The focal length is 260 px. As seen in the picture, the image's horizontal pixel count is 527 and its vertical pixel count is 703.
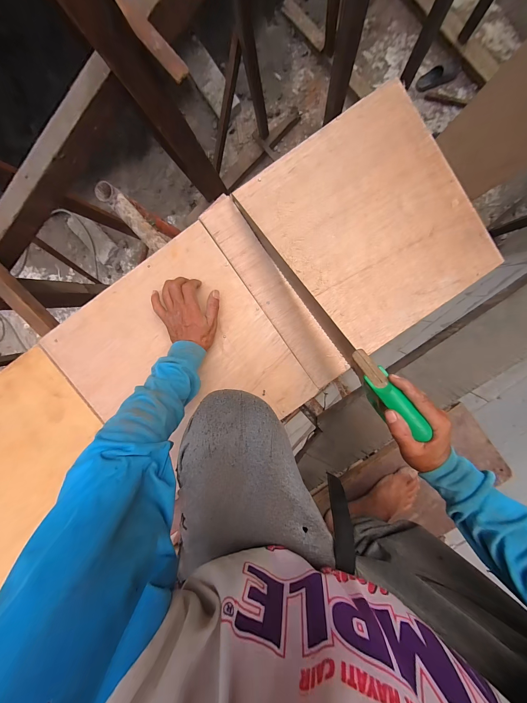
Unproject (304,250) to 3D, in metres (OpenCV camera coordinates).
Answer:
(0.080, -0.194, 0.504)

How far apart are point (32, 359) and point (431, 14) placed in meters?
2.31

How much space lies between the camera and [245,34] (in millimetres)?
1385

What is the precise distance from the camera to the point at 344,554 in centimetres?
32.3

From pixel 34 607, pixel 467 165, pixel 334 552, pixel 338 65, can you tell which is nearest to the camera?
pixel 34 607

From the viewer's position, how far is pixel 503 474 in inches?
23.65

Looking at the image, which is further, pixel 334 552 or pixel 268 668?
pixel 334 552

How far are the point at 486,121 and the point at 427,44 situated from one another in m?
0.58

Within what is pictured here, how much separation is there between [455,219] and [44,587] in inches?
29.42

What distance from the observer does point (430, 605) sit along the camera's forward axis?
0.35 meters

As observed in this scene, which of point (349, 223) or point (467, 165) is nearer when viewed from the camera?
point (349, 223)

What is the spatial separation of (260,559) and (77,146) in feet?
2.83

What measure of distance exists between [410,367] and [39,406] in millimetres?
746

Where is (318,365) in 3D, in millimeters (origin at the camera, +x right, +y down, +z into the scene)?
(111, 28, 528)

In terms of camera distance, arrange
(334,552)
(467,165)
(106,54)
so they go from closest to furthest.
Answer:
1. (334,552)
2. (106,54)
3. (467,165)

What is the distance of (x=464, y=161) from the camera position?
1574 mm

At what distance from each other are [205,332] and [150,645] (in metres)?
0.38

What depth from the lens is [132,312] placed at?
501 mm

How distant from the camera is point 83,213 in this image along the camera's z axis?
1347mm

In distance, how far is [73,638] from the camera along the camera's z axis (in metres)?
0.16

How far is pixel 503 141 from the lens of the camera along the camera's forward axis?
1386 mm

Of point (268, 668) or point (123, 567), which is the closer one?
point (268, 668)

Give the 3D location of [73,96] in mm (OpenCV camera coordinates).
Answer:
(-393, -528, 540)
